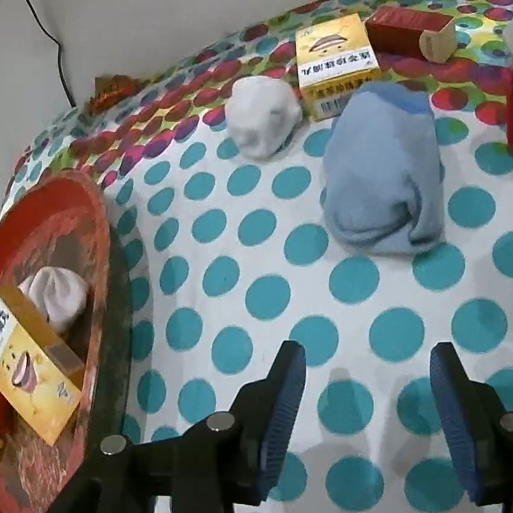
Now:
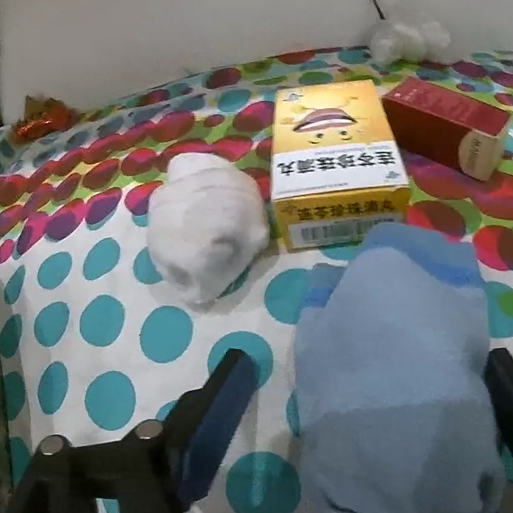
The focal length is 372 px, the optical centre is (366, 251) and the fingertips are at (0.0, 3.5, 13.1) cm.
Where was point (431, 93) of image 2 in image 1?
[396, 13]
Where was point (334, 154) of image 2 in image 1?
[334, 59]
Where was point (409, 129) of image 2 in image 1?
[385, 39]
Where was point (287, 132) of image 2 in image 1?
[305, 53]
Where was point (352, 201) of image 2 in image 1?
[347, 81]
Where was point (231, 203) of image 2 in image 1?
[277, 92]
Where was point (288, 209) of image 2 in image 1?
[310, 92]
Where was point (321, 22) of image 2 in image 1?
out of view
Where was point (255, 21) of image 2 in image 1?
out of view
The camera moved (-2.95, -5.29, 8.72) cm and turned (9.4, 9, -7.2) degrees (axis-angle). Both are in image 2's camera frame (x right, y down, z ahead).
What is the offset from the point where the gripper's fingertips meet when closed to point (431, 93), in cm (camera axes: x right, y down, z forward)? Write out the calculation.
Same point in image 1: (396, 13)
Lens distortion: too large to triangulate
Depth ≈ 17.5 cm
Right of the camera ≈ 3.3 cm
Down from the camera ≈ -8.0 cm
From the fingertips = (right, down, depth) - fingertips = (3.3, -8.0, 17.5) - (0.0, 3.5, 13.1) = (3.3, -11.5, 4.4) cm
Between the fingers? no
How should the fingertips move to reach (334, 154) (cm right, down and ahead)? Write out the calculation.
Same point in image 1: (334, 59)
Lens distortion: noticeable, but triangulation still works here
Corrected for the turn = (334, 59) rotated by (-9.4, -9, 7.2) degrees = (298, 122)
Parallax in x = 298 - 334 = -36 px
Pixels from centre = 298 - 366 = -68 px
Depth = (focal length × move right - pixels from centre × move ahead) / parallax = (372 × (-2.95) - (-68) × 8.72) / (-36) = (-1097.4 - (-592.96)) / (-36) = -504.44 / (-36) = 14.0 cm
Right of the camera = (x - centre x) × depth / focal length = (334 - 366) × 14.0 / 372 = -1.2 cm
Down from the camera = (y - centre y) × depth / focal length = (154 - 251) × 14.0 / 372 = -3.7 cm
From the fingertips = (right, down, depth) - fingertips = (-1.2, -3.7, 14.0) - (0.0, 3.5, 13.1) = (-1.2, -7.2, 0.9) cm
Between the fingers? no
